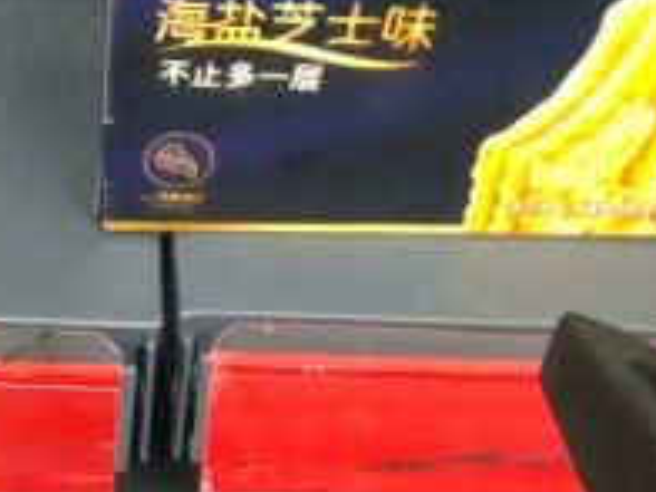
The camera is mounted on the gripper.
Tell me the distance from the viewpoint to pixel (135,376).
Answer:
25.0 cm
does pixel (550,132) sit further than 20 cm away from the lens
Write 1 for yes and 0 for no.
Answer:
1
What's the camera depth reading for pixel (239,480)?
Answer:
26.1 cm
How much distance separates the camera from pixel (135,162)?
Answer:
25.5 cm
Could you estimate how far pixel (229,329) is from the camera?
Answer:
25.4 cm
What's the straight distance from pixel (135,376) over to pixel (239,480)?
Answer:
3.6 cm
Give me the range from the camera to pixel (600,95).
Answer:
26.5 cm
From where this photo was taken, how far away is pixel (473,386)?
Answer:
26.4 cm
